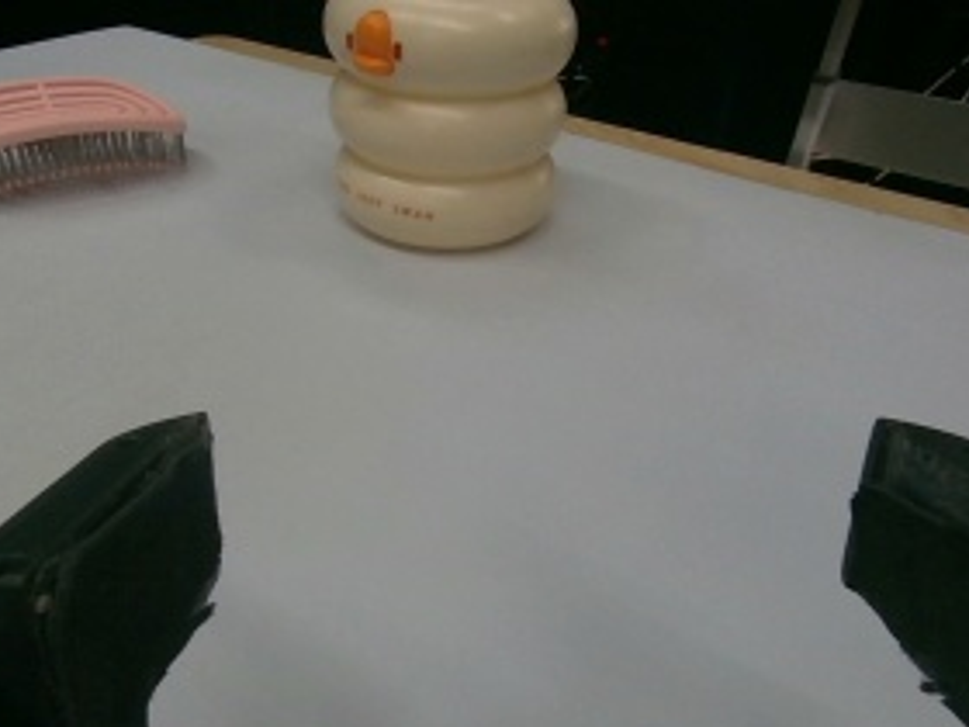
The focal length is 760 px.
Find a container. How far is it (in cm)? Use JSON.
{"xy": [451, 133], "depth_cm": 29.1}
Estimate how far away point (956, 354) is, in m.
0.279
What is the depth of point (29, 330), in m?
0.269
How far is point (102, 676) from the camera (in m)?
0.065
